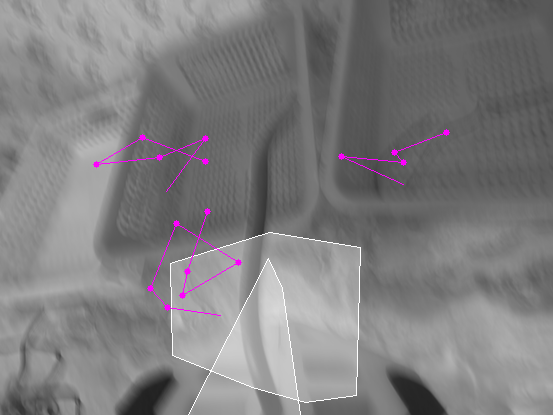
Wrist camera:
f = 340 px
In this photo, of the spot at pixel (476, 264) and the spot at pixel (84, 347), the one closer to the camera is the spot at pixel (476, 264).
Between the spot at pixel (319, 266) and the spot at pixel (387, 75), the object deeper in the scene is the spot at pixel (387, 75).
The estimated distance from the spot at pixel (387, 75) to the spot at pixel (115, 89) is 48.2 cm.
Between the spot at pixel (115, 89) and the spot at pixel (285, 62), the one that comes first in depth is the spot at pixel (285, 62).
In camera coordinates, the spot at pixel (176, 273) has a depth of 44.9 cm.
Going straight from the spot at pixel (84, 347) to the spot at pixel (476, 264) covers 48.5 cm.
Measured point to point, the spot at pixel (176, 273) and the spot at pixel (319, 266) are 19.6 cm apart.
